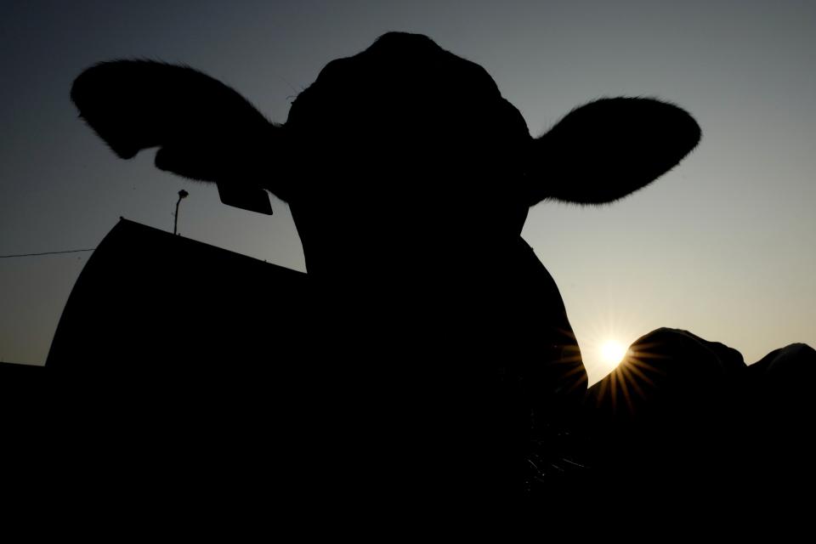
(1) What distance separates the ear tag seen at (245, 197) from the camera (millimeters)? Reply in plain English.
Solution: Looking through the camera, the ear tag seen at (245, 197) is about 655 mm away.
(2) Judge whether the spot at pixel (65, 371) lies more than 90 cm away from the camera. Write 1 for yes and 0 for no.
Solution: 0
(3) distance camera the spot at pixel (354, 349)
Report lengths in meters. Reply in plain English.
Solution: The spot at pixel (354, 349) lies at roughly 0.467 m from the camera.
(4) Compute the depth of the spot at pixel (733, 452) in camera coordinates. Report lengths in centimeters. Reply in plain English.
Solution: The spot at pixel (733, 452) is at a depth of 49.2 cm.
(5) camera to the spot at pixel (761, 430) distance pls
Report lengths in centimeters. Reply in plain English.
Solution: The distance between the lens and the spot at pixel (761, 430) is 49.0 cm.
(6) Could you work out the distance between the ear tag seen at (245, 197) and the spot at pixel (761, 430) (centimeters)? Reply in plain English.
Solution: The direct distance between the ear tag seen at (245, 197) and the spot at pixel (761, 430) works out to 49.0 cm.
